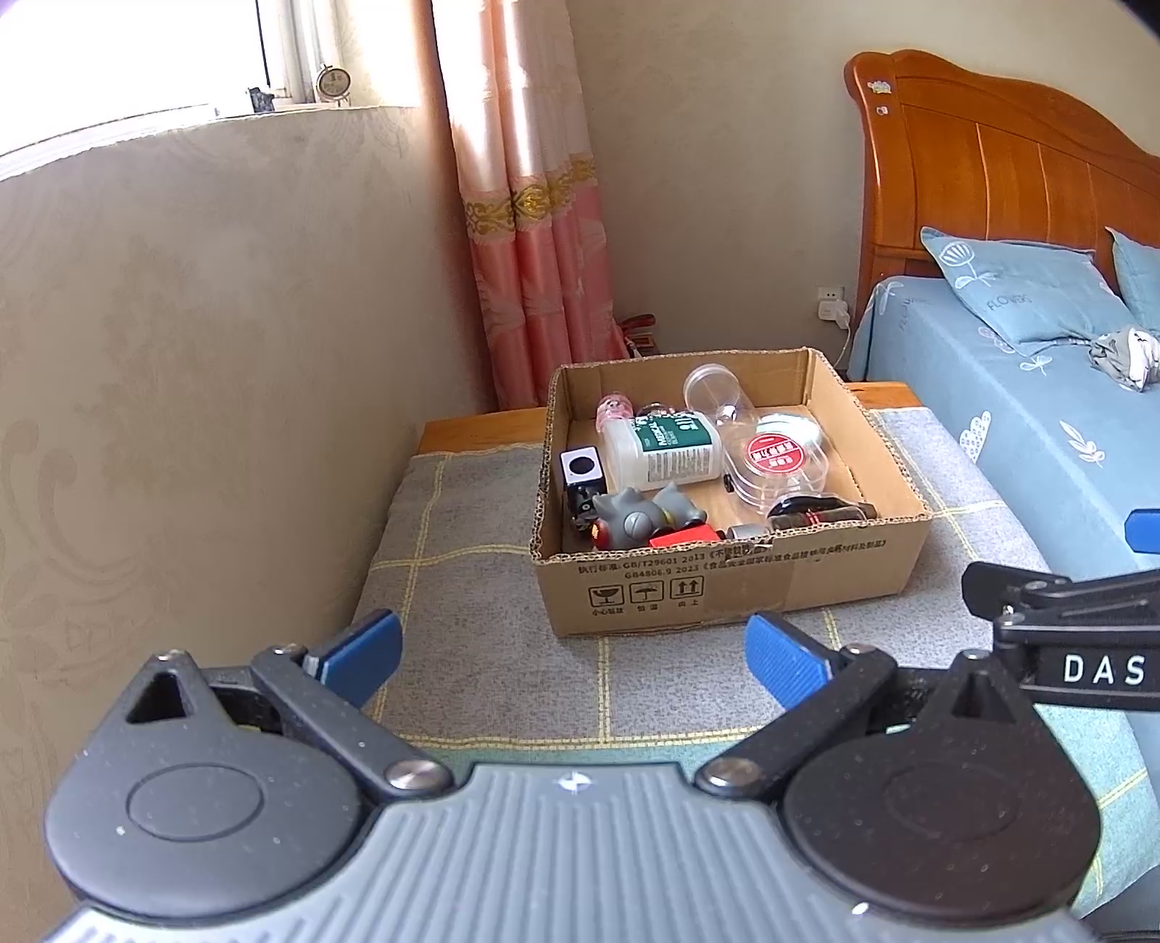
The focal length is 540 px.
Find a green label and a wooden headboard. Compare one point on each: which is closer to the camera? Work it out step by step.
Green label: at (678, 430), depth ≈ 40.2 cm
Wooden headboard: at (976, 155), depth ≈ 89.5 cm
Depths: 40.2 < 89.5
Closer to the camera: green label
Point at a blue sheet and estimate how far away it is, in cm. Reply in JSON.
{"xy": [1029, 414], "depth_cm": 63.4}
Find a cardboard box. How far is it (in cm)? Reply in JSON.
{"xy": [694, 584], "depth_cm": 30.5}
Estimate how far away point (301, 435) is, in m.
0.348
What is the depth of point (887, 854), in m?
0.040
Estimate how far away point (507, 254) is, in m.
0.693
